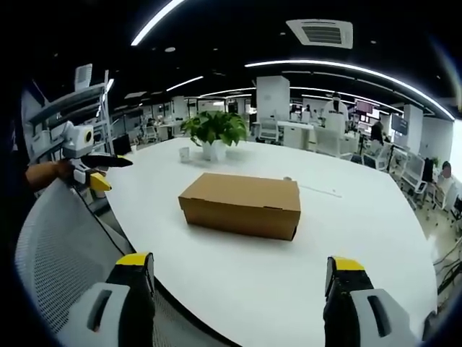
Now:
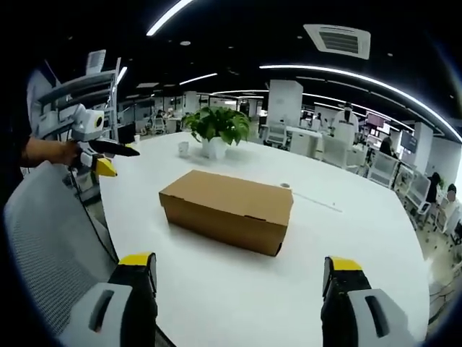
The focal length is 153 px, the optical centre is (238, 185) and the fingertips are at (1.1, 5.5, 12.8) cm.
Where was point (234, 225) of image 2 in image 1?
[253, 217]
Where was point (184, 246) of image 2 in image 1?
[205, 242]
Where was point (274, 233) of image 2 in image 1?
[289, 220]
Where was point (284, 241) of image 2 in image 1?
[298, 226]
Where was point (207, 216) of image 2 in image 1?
[226, 212]
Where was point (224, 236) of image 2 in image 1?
[243, 228]
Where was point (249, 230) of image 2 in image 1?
[267, 220]
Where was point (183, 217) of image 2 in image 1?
[202, 216]
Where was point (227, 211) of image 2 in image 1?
[246, 205]
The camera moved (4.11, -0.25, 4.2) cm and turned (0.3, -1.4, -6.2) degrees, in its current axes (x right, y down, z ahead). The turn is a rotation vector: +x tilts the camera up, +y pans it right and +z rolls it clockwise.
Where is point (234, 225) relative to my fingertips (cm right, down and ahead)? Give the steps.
In image 1: (253, 217)
Lens distortion: small
Corrected for the turn = (253, 217) rotated by (-0.3, 1.4, 6.2) degrees = (253, 220)
Disparity in x = 253 - 234 = 19 px
Pixels from centre = 253 - 238 = 15 px
Depth = (focal length * move right - pixels from centre * move ahead) / disparity = (153 * 4.11 - 15 * 4.2) / 19 = (628.83 - 63) / 19 = 565.83 / 19 = 29.8 cm
Right of the camera ≈ -0.8 cm
Down from the camera ≈ 8.0 cm
Offset = (right, down, depth) - fingertips = (-0.8, 8.0, 29.8) - (1.1, 5.5, 12.8) = (-1.9, 2.5, 17.0) cm
Is that point where the fingertips would close? no
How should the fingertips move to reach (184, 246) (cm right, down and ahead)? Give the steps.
In image 1: (205, 242)
Lens distortion: too large to triangulate
Estimated depth ≈ 30.8 cm
Right of the camera ≈ -12.2 cm
Down from the camera ≈ 13.5 cm
Offset = (right, down, depth) - fingertips = (-12.2, 13.5, 30.8) - (1.1, 5.5, 12.8) = (-13.3, 8.0, 18.0) cm
Is that point where the fingertips would close? no
